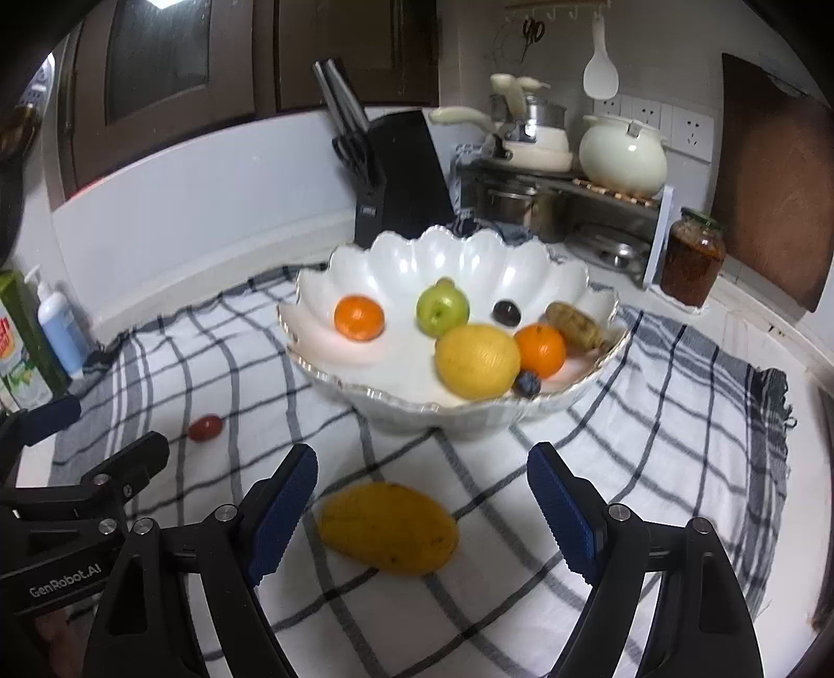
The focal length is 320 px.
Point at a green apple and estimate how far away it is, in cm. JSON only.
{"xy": [442, 309], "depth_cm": 27.6}
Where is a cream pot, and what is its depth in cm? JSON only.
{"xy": [623, 154], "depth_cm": 34.1}
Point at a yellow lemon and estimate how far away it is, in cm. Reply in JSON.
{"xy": [477, 360], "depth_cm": 20.8}
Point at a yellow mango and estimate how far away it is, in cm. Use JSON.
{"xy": [389, 527], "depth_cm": 14.0}
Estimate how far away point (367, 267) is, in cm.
34.2
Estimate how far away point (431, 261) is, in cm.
36.4
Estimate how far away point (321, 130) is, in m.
0.411
